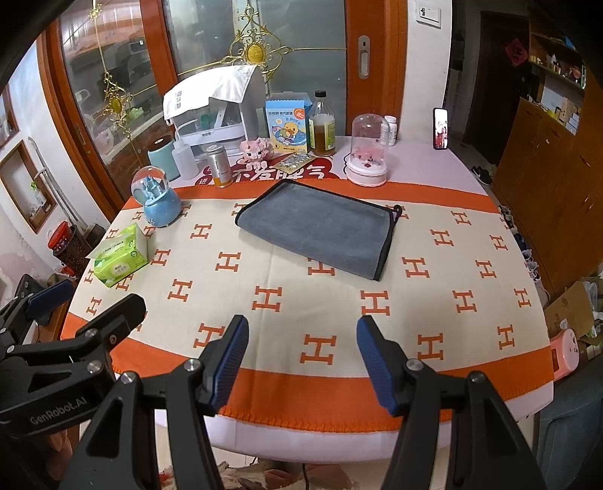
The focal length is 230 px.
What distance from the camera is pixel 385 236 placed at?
41.1 centimetres

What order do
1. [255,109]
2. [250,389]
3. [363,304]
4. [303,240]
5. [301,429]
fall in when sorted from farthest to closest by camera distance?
[255,109] → [303,240] → [363,304] → [250,389] → [301,429]

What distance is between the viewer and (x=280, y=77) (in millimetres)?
601

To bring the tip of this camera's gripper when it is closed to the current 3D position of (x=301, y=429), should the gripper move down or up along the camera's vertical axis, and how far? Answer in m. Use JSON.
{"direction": "down", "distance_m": 0.189}

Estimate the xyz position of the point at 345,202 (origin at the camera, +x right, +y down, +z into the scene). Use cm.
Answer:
(9.3, -12.3, 48.6)

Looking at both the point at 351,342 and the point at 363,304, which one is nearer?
the point at 351,342

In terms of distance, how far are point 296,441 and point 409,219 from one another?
1.518 feet

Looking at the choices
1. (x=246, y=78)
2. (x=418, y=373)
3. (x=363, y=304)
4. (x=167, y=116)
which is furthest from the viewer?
(x=167, y=116)

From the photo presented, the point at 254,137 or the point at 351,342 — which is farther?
the point at 254,137

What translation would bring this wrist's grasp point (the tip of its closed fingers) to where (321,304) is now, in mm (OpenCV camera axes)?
(29, 35, 228)

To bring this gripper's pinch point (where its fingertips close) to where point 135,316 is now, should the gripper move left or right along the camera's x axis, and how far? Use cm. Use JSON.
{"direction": "left", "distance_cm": 9.9}

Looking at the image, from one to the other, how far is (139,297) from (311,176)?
1.744 feet

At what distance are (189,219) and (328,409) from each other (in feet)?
1.61

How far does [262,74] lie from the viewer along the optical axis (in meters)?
0.57

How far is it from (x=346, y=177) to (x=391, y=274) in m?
0.30

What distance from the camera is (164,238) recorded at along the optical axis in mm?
476

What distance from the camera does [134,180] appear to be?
0.41 m

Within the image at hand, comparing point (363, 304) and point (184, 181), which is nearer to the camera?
point (363, 304)

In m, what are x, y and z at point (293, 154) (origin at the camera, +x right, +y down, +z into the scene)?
(-0.027, -0.311, 0.639)

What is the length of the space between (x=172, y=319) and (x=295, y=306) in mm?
221

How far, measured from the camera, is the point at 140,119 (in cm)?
77.3

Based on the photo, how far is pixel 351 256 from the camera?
1.254 ft

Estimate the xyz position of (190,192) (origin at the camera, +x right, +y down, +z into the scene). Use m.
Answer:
(-0.317, -0.189, 0.578)

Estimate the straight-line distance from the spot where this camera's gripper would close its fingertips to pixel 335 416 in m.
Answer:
0.22

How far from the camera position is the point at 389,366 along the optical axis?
0.07 metres

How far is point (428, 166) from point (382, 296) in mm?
495

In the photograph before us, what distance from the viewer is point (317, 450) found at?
0.739 feet
